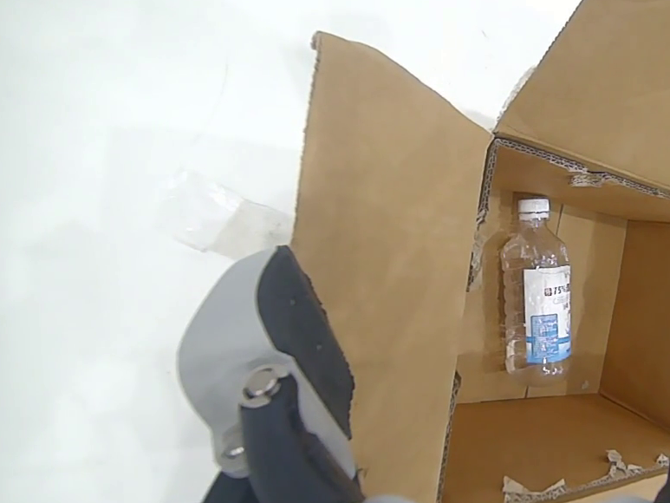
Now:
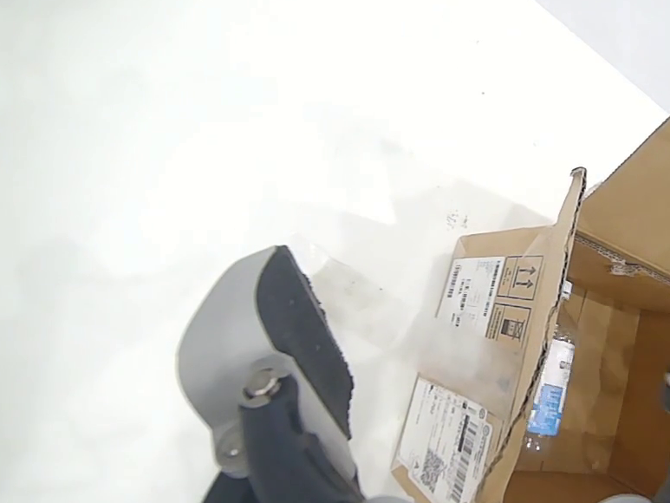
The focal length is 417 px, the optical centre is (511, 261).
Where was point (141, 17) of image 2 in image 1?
out of view
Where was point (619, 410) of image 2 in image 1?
[607, 328]
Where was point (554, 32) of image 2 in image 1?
out of view
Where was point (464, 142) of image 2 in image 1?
[391, 39]
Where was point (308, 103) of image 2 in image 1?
[178, 10]
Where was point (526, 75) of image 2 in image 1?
out of view
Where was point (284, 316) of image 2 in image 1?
on the gripper
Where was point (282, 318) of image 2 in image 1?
on the gripper
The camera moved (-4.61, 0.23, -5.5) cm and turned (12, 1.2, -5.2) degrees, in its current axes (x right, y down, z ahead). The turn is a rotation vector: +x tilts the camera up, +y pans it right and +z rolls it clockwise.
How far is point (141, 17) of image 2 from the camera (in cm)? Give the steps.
Match in image 1: out of view, so can't triangulate
Estimated depth ≈ 28.0 cm
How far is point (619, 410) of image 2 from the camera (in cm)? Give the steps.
Match in image 1: (607, 328)
Lens distortion: small
Without the rotation = (607, 328) rotated by (-12, -1.2, 5.2) degrees = (592, 430)
Shift in x = 592 - 619 = -27 px
Pixels from centre = 592 - 511 = 81 px
Depth = (focal length · move right - pixels from centre · move ahead) / shift = (417 · (-4.61) - 81 · (-5.5)) / (-27) = (-1922.37 - (-445.5)) / (-27) = -1476.87 / (-27) = 54.7 cm
